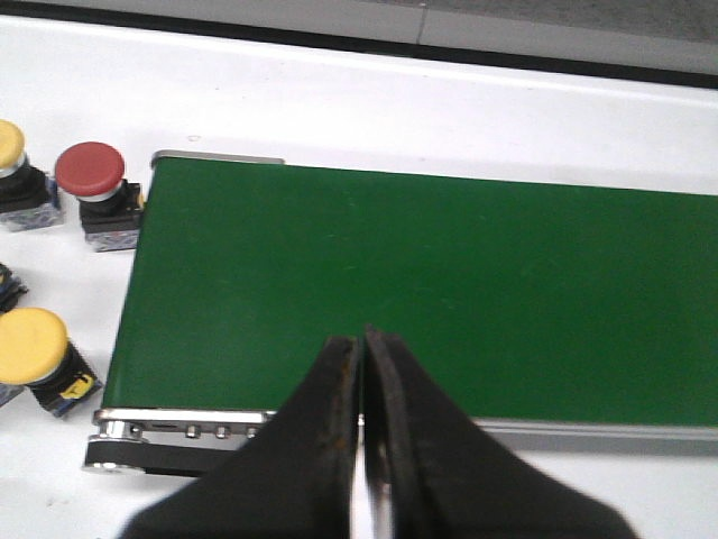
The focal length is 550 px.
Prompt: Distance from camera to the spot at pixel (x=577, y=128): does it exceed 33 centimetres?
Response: Yep

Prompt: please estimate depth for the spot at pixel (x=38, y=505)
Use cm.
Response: 29.5

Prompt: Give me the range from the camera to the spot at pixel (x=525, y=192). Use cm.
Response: 34.9

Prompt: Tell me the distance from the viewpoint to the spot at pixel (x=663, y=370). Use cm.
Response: 30.0

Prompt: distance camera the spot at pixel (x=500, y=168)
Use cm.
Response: 44.3

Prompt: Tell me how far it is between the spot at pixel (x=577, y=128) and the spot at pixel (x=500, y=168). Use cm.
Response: 8.8

